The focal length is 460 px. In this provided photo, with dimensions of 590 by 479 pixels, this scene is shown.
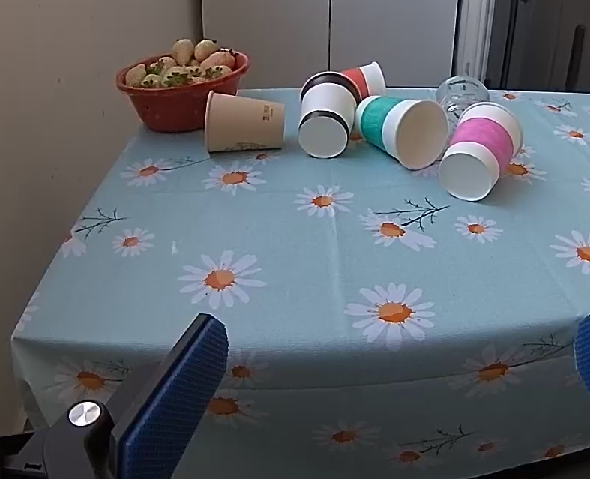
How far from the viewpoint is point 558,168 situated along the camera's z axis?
0.465 m

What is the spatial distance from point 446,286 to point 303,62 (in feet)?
5.320

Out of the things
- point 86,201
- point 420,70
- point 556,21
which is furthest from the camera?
point 420,70

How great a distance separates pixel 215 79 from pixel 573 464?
742 millimetres

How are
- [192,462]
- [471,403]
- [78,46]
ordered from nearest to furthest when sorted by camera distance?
[471,403], [192,462], [78,46]

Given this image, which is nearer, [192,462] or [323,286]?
[323,286]

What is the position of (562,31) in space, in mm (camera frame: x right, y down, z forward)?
(798, -640, 1138)

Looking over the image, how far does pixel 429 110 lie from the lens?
0.451m

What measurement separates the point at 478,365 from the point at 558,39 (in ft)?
4.238

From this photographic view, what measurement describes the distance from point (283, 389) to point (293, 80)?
66.13 inches

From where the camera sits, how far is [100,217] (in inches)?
17.11

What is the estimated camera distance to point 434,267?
34.8cm

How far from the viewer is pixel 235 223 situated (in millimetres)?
415

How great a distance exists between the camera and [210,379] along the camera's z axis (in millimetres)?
106

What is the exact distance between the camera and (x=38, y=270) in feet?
2.510

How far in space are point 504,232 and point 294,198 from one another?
0.198 meters

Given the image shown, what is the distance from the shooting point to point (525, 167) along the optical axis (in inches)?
18.50

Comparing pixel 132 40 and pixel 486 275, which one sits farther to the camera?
pixel 132 40

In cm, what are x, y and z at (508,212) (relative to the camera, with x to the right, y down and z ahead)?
(19.9, -2.3, 40.0)

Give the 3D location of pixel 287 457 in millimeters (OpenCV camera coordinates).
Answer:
(-15, 190, 374)

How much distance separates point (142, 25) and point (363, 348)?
122.1cm

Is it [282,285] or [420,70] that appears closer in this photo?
[282,285]

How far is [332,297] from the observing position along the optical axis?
0.332 m
